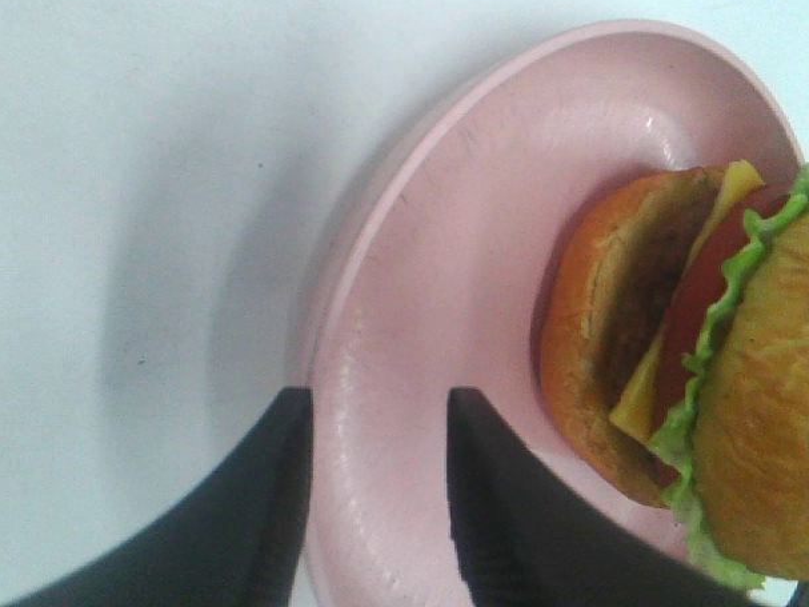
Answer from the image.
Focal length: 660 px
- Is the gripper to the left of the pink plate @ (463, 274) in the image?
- yep
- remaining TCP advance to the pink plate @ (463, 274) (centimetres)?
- 7.0 cm
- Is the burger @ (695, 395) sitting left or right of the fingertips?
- right
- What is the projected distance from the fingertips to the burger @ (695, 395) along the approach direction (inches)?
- 1.1 in
